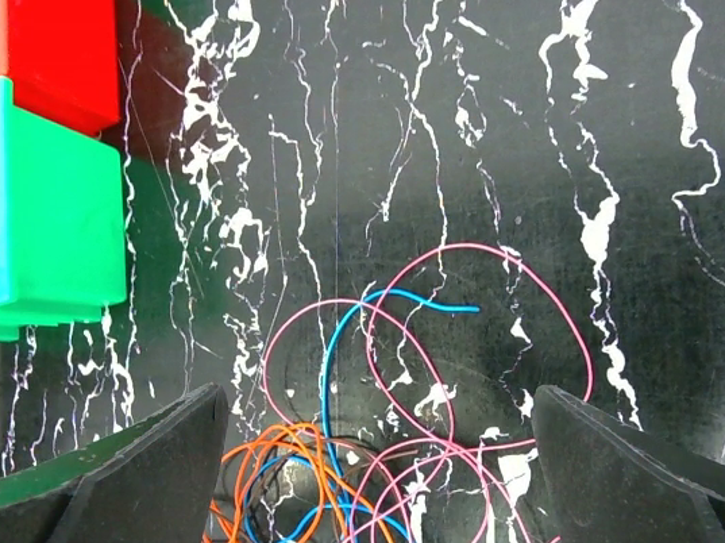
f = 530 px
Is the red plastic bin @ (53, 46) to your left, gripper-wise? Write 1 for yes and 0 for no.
1
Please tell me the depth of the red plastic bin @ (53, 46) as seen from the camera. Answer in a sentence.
Its depth is about 30.5 centimeters.
